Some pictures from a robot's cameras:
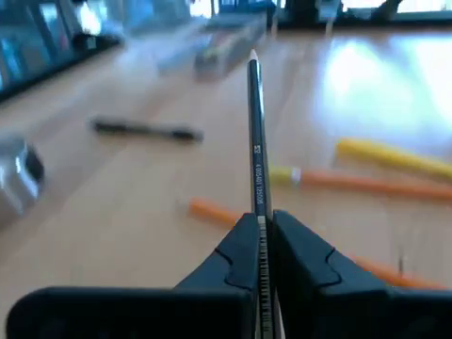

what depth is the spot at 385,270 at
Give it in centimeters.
18.0 cm.
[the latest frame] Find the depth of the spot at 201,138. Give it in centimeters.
32.5 cm.
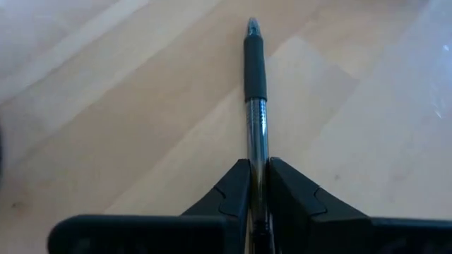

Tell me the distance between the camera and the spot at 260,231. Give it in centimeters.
9.0 cm.
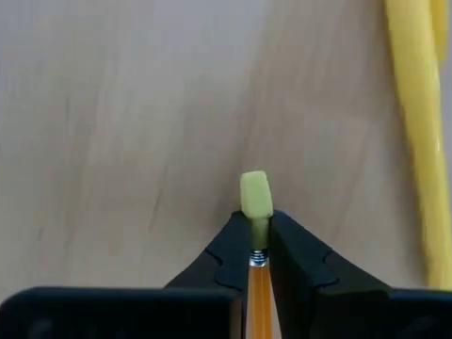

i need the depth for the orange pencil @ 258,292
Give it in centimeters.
10.3 cm.
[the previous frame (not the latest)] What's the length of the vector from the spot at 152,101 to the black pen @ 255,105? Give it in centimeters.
5.1 cm.
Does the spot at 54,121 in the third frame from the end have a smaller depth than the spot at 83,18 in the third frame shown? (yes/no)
No.
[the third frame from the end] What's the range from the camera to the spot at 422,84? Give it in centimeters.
40.3 cm.
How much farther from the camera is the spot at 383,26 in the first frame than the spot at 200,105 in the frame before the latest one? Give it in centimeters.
52.5 cm.
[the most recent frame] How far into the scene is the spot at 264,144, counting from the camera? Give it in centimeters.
11.0 cm.
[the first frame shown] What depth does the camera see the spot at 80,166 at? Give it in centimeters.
29.6 cm.
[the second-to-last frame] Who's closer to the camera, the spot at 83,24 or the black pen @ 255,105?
The black pen @ 255,105.
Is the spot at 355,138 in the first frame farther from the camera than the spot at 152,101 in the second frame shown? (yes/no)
Yes.
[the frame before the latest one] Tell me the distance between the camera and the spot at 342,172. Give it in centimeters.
10.6 cm.
